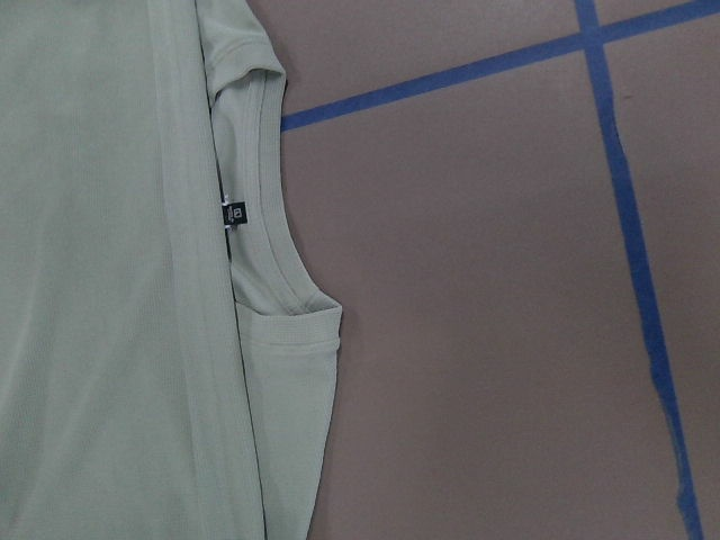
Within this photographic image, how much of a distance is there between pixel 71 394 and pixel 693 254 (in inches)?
16.10

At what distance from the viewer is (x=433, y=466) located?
30.5 centimetres

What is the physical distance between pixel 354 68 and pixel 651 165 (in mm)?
182

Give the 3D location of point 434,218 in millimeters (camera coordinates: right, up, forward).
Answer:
(44, 30, 310)

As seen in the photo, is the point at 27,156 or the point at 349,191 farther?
the point at 27,156

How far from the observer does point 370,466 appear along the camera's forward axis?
315 millimetres

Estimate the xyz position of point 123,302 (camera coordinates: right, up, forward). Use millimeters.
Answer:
(-167, -24, 365)

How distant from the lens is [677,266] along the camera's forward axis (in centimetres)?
27.6

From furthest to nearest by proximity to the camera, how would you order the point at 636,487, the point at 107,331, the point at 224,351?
1. the point at 107,331
2. the point at 224,351
3. the point at 636,487

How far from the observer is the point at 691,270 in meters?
0.275

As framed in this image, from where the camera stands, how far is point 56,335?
0.379 metres

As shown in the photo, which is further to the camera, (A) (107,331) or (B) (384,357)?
(A) (107,331)

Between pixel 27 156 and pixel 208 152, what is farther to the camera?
pixel 27 156

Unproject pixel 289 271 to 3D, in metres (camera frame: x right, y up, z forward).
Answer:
(-0.046, -0.002, 0.331)

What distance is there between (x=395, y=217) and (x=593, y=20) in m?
0.157

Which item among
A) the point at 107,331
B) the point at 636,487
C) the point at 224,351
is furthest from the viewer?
the point at 107,331

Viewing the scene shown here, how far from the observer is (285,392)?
0.329m

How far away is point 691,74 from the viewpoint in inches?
10.96

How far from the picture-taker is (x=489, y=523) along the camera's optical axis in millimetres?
296

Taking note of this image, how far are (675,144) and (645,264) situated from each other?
0.219 ft

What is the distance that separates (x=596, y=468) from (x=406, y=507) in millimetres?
109

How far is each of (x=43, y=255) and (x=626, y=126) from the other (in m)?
0.398

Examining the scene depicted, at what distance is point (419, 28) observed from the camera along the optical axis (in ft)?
1.043
